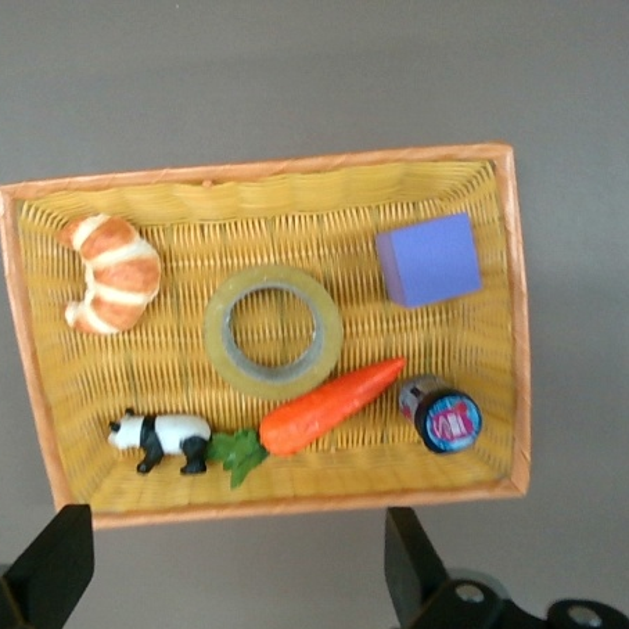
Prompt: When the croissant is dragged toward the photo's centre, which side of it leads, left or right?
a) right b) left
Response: a

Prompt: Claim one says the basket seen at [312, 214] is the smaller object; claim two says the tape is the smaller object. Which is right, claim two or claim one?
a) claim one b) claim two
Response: b

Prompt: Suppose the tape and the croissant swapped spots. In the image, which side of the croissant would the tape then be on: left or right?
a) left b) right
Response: a

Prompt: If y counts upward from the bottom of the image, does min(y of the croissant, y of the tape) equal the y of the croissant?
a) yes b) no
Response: b

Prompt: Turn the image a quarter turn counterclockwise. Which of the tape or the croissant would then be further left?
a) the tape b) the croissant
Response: b

